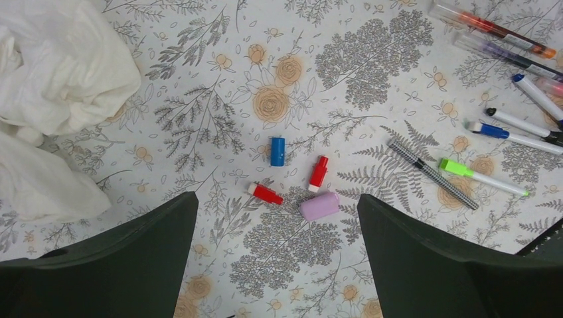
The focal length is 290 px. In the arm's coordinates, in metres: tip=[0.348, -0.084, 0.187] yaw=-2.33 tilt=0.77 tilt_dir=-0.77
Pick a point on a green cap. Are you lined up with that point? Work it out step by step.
Green cap: pixel (450, 165)
Spot straight below the gripper: (278, 163)
Gap right in the picture ≈ 0.191 m
Gap up in the picture ≈ -0.002 m
Picture right, in the arm's axes = (cos(yaw), sin(yaw)) = (cos(-2.33), sin(-2.33)) = (-0.688, -0.725)
Picture up, in the arm's axes = (-sin(yaw), cos(yaw)) = (0.725, -0.688)
Move = gap right × picture right + gap up × picture up = 0.191 × (-0.688, -0.725) + (-0.002) × (0.725, -0.688) = (-0.133, -0.137) m
Target = tip + move = (0.348, -0.084) + (-0.133, -0.137) = (0.215, -0.221) m
Length of the move = √((-0.133)² + (-0.137)²) = 0.191 m
Lined up (within 0.02 m)? 0.191 ≥ 0.02, so no
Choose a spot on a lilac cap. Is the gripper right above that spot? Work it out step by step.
Lilac cap: pixel (317, 208)
Spot straight below the gripper: (278, 163)
Gap right in the picture ≈ 0.043 m
Gap up in the picture ≈ -0.049 m
Picture right, in the arm's axes = (cos(yaw), sin(yaw)) = (cos(-2.33), sin(-2.33)) = (-0.688, -0.725)
Picture up, in the arm's axes = (-sin(yaw), cos(yaw)) = (0.725, -0.688)
Move = gap right × picture right + gap up × picture up = 0.043 × (-0.688, -0.725) + (-0.049) × (0.725, -0.688) = (-0.065, 0.003) m
Target = tip + move = (0.348, -0.084) + (-0.065, 0.003) = (0.283, -0.081) m
Length of the move = √((-0.065)² + 0.003²) = 0.065 m
Lined up (within 0.02 m)? 0.065 ≥ 0.02, so no
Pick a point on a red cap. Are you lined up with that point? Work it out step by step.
Red cap: pixel (259, 190)
Spot straight below the gripper: (278, 163)
Gap right in the picture ≈ -0.022 m
Gap up in the picture ≈ -0.031 m
Picture right, in the arm's axes = (cos(yaw), sin(yaw)) = (cos(-2.33), sin(-2.33)) = (-0.688, -0.725)
Picture up, in the arm's axes = (-sin(yaw), cos(yaw)) = (0.725, -0.688)
Move = gap right × picture right + gap up × picture up = -0.022 × (-0.688, -0.725) + (-0.031) × (0.725, -0.688) = (-0.007, 0.037) m
Target = tip + move = (0.348, -0.084) + (-0.007, 0.037) = (0.341, -0.047) m
Length of the move = √((-0.007)² + 0.037²) = 0.038 m
Lined up (within 0.02 m)? 0.038 ≥ 0.02, so no
